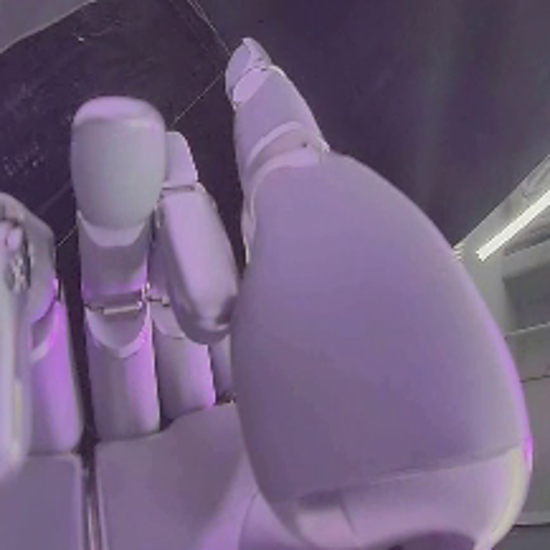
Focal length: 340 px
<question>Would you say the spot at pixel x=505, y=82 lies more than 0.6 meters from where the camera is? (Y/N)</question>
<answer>Y</answer>
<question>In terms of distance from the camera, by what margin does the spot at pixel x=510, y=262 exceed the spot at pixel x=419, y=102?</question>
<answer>1.835 meters</answer>
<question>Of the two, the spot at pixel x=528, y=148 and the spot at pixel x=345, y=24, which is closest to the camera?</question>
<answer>the spot at pixel x=345, y=24</answer>
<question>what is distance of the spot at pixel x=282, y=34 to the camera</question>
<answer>0.922 meters</answer>
